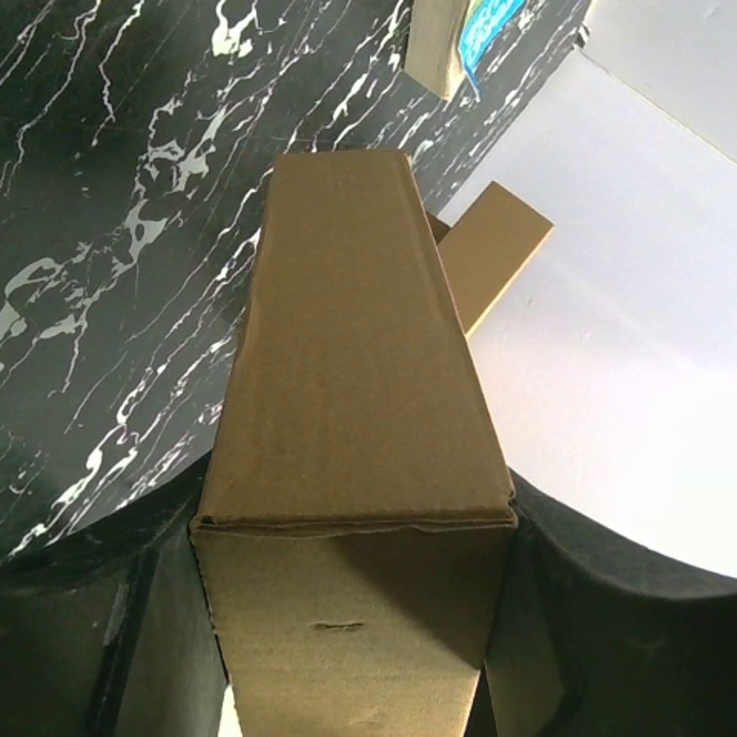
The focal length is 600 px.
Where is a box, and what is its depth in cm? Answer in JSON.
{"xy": [352, 525], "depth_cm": 9.1}
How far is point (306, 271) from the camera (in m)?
0.146
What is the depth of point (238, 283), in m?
0.365
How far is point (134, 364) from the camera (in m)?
0.321
